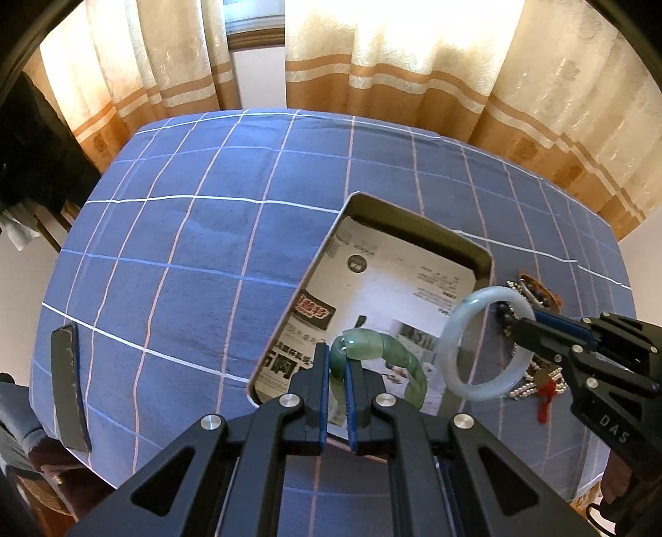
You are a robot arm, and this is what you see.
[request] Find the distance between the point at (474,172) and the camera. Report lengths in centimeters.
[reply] 31.5
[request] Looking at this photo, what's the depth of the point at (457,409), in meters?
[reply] 0.184
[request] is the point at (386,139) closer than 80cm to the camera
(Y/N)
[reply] Y
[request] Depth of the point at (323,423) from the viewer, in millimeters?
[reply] 73
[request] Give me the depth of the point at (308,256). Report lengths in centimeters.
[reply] 24.2
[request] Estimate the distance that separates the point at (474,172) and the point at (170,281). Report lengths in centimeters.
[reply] 42.5
